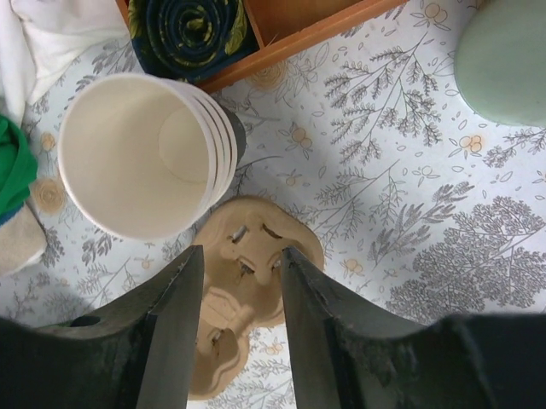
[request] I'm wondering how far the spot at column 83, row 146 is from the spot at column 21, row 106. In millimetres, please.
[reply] 198 mm
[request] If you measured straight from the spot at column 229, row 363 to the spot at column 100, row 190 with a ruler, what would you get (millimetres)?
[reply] 214 mm
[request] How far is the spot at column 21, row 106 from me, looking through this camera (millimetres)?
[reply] 331 mm
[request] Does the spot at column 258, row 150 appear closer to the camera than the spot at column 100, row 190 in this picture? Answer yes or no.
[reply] No
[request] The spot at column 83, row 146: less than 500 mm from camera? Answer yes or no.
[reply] Yes
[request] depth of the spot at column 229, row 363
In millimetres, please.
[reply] 340 mm
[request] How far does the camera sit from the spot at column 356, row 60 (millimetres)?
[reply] 312 mm
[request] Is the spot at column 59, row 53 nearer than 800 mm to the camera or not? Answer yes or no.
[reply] Yes
